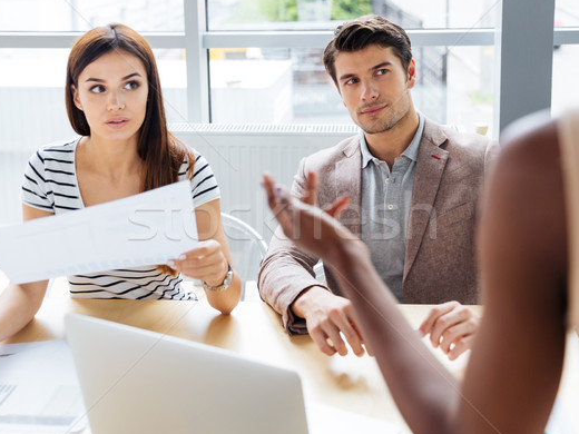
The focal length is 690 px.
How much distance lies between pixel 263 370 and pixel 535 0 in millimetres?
2194

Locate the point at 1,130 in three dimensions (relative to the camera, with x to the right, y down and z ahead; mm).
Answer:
(-1262, -378, 2994)

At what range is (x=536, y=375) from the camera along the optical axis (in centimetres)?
45

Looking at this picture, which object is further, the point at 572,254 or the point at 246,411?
the point at 246,411

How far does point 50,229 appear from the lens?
1.21 metres

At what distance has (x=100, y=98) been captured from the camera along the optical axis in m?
1.60

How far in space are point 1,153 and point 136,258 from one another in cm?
202

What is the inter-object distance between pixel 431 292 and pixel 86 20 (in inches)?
79.3

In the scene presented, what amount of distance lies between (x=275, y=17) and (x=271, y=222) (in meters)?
0.84

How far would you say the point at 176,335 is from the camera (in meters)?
1.31

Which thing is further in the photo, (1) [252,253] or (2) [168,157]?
(1) [252,253]

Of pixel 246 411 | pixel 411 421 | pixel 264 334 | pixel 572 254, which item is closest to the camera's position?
pixel 572 254

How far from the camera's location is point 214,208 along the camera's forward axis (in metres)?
1.62

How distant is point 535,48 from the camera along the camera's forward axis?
253 centimetres

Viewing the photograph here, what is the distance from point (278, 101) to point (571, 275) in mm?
2556

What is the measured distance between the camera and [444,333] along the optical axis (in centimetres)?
116

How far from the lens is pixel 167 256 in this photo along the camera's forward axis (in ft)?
4.22

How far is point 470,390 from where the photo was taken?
0.47m

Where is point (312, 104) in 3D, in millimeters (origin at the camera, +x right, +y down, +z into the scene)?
(95, -472, 2867)

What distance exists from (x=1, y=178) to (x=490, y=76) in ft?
7.04

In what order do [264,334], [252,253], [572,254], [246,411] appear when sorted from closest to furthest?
[572,254]
[246,411]
[264,334]
[252,253]

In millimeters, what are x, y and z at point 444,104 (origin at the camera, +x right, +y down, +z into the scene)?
(626, -456, 2773)

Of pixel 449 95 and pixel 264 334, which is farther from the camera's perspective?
pixel 449 95
